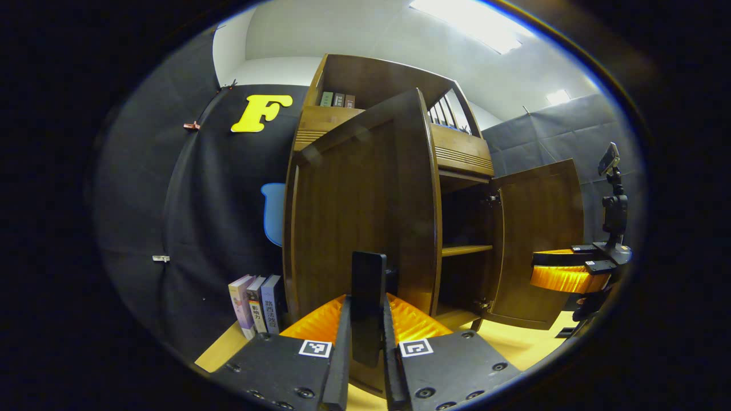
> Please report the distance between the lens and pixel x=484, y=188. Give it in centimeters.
Roughly 48.7 centimeters
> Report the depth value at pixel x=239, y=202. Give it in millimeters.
Roughly 648 millimeters
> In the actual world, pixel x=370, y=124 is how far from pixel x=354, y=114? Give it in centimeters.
Roughly 24.5 centimeters
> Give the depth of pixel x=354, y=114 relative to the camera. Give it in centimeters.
Roughly 39.1 centimeters
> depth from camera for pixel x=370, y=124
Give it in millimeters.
Roughly 196 millimeters
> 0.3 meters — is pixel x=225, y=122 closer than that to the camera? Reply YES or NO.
NO
